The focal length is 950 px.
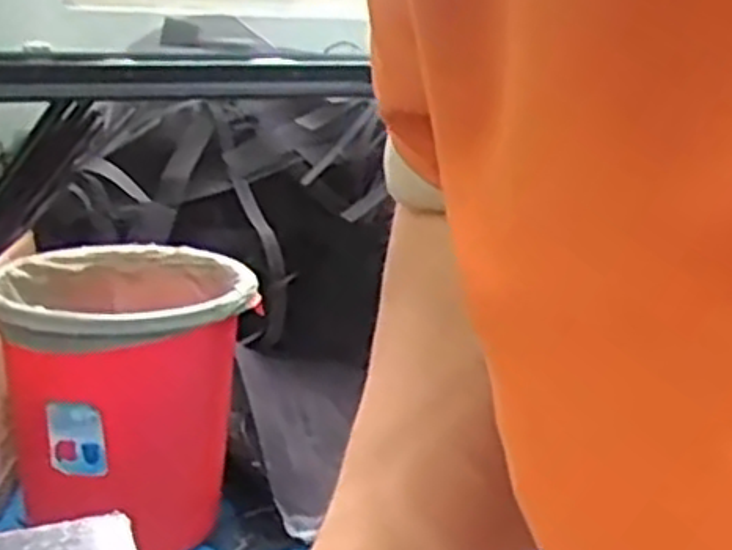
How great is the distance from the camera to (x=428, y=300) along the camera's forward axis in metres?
0.341

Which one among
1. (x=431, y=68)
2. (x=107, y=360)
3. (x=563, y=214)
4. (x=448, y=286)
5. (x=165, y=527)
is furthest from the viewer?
(x=165, y=527)

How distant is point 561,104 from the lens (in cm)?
18.8

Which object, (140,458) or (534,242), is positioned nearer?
(534,242)

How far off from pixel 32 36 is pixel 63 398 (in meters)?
1.364

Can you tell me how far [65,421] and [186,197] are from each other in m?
0.870

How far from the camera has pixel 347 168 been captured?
2.650 m

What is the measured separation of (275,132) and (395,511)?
95.52 inches

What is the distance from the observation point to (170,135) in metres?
2.541

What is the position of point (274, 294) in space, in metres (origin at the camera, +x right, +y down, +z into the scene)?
(-0.230, 0.049, 2.387)

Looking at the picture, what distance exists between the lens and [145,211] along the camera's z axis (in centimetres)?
233.8

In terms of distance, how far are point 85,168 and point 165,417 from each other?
824 mm

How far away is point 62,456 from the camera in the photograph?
175.0cm

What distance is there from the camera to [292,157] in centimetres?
262.4

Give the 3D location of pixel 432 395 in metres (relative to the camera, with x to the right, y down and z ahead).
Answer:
(0.022, 0.039, 0.308)

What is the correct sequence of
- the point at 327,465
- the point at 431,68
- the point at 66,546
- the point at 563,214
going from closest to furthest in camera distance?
the point at 563,214 < the point at 431,68 < the point at 66,546 < the point at 327,465

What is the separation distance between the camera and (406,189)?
0.355m

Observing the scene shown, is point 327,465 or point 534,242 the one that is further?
point 327,465

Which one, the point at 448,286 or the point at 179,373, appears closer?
the point at 448,286

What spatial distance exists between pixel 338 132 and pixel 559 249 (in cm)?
255.1

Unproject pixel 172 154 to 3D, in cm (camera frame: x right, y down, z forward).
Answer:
(-51.1, -31.7, 250.6)

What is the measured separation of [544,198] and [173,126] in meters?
2.459

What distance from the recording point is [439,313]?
33.4 cm
